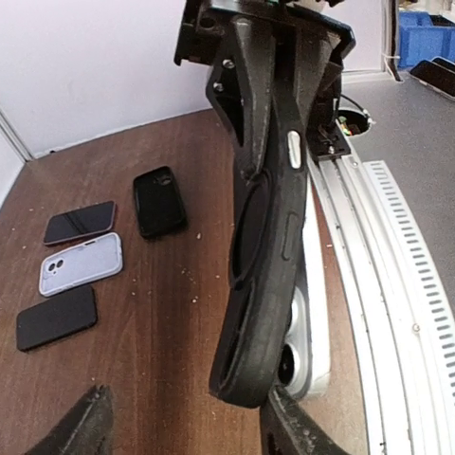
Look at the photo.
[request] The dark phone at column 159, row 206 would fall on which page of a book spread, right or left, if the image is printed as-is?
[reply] Left
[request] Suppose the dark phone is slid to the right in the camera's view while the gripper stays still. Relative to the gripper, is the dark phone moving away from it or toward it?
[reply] Toward it
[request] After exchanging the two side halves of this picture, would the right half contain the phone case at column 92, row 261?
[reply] Yes
